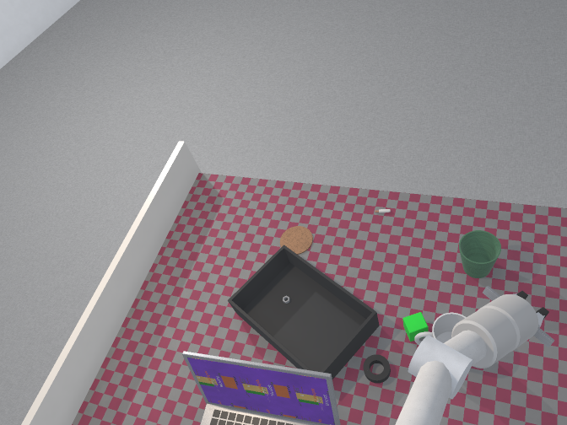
- point-to-point distance the coaster located at (297, 239)–the laptop located at (263, 417): 0.47 m.
- the laptop located at (263, 417) depth estimate: 1.09 m.
- camera range to the block located at (414, 325): 1.10 m.
- range to the coaster located at (297, 239): 1.37 m.
- camera depth of point (209, 308): 1.30 m.
- point (467, 194) distance from lens: 2.09 m.
- estimated depth of point (483, 273): 1.16 m.
- point (294, 235) distance from viewpoint: 1.38 m.
